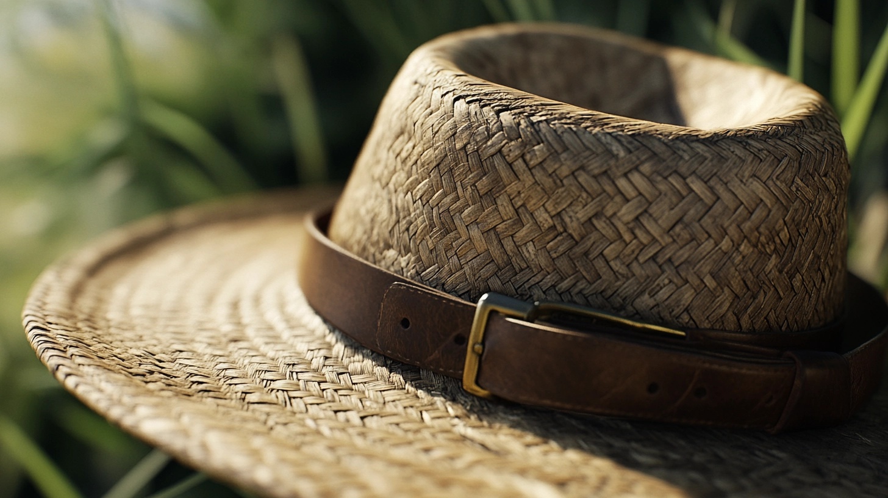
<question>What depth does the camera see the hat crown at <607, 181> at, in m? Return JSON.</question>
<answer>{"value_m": 0.323}</answer>
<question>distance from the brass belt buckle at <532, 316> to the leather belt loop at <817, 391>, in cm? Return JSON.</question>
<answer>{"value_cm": 9.8}</answer>
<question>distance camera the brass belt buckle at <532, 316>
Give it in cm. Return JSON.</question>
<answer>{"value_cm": 32.1}</answer>
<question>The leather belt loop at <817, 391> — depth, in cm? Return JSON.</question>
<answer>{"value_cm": 32.9}</answer>
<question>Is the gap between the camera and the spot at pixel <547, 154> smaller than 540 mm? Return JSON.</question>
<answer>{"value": true}</answer>
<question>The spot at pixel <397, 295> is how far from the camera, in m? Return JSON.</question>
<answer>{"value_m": 0.341}</answer>
